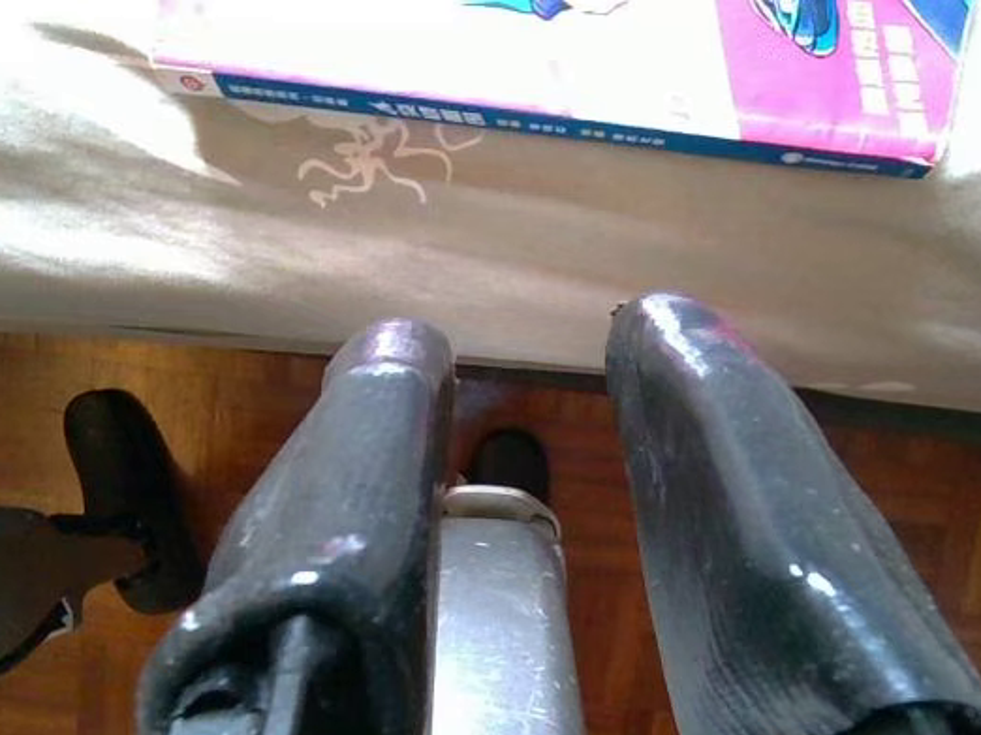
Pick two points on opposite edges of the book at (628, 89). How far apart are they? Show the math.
Actual size ≈ 22.7 cm
Opposite edges: (181, 89), (959, 89)
Size in pixels = 959 − 181 = 778 px
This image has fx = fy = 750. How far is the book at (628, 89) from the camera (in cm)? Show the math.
Distance = focal length × actual size / size in pixels = 750 × 22.7 / 778 = 21.9 cm
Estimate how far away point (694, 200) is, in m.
0.233
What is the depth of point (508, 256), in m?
0.250
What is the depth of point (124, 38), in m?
0.220
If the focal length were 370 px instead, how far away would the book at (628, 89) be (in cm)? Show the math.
Distance = focal length × actual size / size in pixels = 370 × 22.7 / 778 = 10.8 cm
